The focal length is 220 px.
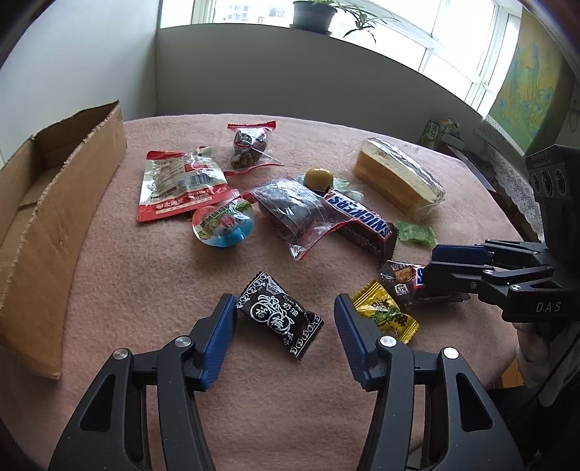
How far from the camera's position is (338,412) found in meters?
0.090

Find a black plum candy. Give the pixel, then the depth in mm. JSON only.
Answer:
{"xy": [279, 314], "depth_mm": 113}

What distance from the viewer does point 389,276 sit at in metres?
0.145

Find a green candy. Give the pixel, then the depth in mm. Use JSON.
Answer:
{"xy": [415, 232], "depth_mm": 189}

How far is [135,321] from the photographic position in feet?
0.328

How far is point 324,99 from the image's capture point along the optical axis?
26.73 inches

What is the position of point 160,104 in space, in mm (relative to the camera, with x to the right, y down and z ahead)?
(-435, -475, 580)

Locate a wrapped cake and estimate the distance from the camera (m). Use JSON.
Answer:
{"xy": [399, 178], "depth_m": 0.203}

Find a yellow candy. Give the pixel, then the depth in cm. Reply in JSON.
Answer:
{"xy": [386, 315], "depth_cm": 12.4}

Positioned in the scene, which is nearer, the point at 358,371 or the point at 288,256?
the point at 358,371

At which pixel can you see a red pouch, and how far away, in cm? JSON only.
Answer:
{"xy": [178, 185], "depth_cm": 16.8}

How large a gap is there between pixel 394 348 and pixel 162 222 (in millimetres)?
162

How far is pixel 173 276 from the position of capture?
4.87 inches

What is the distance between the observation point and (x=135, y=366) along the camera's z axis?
60 millimetres

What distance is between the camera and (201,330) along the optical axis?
0.084 m

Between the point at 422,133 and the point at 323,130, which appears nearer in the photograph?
the point at 323,130

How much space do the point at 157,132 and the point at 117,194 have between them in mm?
132

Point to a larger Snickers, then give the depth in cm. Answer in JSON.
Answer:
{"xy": [361, 221], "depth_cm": 16.0}

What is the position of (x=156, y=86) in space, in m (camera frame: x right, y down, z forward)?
(-0.438, -0.523, 0.521)

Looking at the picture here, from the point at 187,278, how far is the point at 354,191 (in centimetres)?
16.6

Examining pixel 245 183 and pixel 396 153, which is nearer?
pixel 245 183

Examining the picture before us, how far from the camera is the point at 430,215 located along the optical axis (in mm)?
225

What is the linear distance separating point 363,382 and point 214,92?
809 mm
